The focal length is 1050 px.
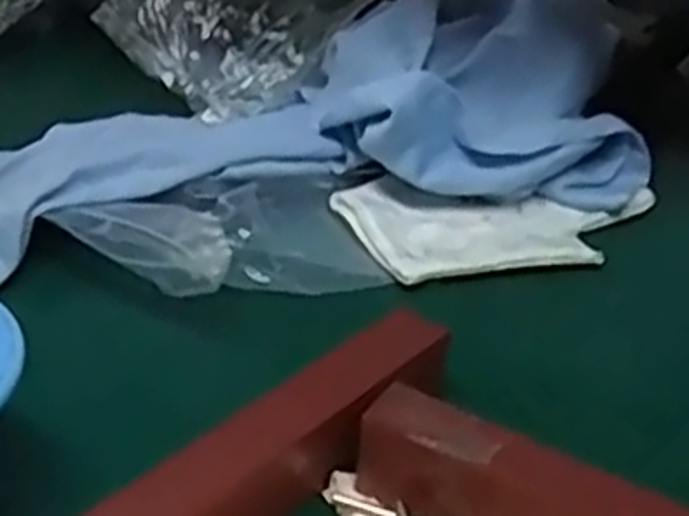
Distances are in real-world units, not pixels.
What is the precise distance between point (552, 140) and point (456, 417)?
21.4cm

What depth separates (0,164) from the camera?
579 mm

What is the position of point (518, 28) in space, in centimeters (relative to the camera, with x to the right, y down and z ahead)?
(9.5, -12.6, 58.3)

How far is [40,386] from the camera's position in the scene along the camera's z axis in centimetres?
48.3

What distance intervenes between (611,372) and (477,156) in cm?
21.7

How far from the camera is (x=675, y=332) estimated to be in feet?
2.24

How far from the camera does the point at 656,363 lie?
2.256 ft

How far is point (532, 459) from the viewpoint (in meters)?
0.39

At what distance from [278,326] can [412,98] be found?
133 millimetres

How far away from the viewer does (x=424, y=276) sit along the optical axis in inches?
20.08

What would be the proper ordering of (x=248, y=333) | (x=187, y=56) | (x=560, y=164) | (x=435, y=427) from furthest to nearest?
1. (x=187, y=56)
2. (x=560, y=164)
3. (x=248, y=333)
4. (x=435, y=427)

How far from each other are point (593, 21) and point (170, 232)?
26.8 centimetres

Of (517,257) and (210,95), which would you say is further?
(210,95)

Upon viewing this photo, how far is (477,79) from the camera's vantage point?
1.906 ft

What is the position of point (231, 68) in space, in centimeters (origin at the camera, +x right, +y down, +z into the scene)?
(-7.0, -11.7, 64.3)

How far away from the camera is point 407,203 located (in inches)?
22.55

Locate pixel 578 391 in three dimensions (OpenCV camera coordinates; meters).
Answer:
(0.154, 0.088, 0.708)

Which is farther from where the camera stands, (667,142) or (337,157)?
(667,142)

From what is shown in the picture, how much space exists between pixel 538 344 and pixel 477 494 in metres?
0.33

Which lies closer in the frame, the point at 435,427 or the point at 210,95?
the point at 435,427

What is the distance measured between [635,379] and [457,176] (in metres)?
0.23

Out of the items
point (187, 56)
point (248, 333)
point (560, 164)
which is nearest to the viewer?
point (248, 333)

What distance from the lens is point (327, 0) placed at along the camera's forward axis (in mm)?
673
